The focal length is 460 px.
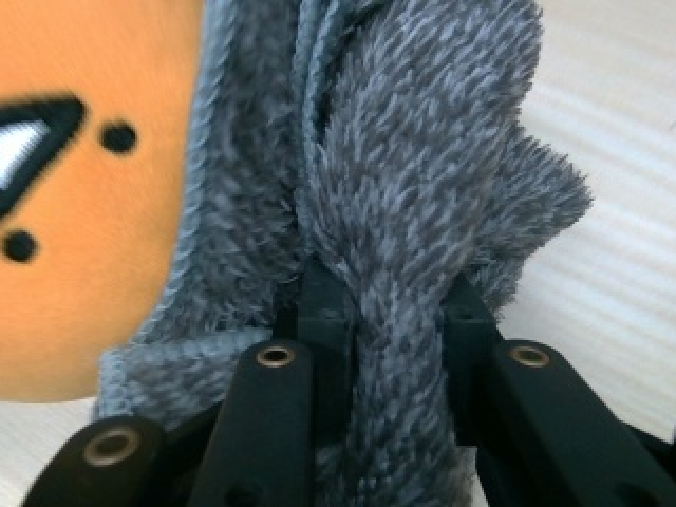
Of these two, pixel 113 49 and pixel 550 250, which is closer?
pixel 113 49

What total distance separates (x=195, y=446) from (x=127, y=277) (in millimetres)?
43

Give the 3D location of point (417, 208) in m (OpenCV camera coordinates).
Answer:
(0.014, -0.008, 0.081)

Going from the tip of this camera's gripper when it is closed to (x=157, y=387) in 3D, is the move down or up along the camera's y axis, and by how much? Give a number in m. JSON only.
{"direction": "down", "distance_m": 0.018}

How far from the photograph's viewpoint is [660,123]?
179mm

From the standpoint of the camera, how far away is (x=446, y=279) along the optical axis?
0.082 m

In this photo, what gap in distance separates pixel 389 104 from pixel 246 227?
3.6 centimetres

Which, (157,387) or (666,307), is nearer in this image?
(157,387)

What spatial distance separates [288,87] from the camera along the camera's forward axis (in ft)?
0.297

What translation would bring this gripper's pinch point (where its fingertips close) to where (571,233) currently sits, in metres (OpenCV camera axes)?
(0.076, -0.014, 0.055)

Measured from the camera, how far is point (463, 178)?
8.2cm

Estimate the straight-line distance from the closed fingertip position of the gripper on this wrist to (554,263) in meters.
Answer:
0.086

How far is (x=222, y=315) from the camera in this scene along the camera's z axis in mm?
96

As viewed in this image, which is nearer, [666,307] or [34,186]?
[34,186]

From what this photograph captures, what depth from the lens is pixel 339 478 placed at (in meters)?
0.077

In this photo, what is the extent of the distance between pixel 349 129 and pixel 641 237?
0.136 metres

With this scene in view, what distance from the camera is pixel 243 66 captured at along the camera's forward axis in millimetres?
82

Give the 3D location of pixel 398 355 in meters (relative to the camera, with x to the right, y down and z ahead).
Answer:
(0.010, 0.017, 0.077)

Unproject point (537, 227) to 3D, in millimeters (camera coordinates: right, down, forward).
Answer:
(43, -6, 98)

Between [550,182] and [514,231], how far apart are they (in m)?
0.013

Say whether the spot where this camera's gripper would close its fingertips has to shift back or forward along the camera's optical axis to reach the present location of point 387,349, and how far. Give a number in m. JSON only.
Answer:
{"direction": "back", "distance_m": 0.035}

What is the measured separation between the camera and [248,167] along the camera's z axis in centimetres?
8.8

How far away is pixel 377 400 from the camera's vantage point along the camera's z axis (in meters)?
0.076

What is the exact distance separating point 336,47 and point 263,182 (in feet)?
0.098

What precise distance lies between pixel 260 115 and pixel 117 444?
60 millimetres
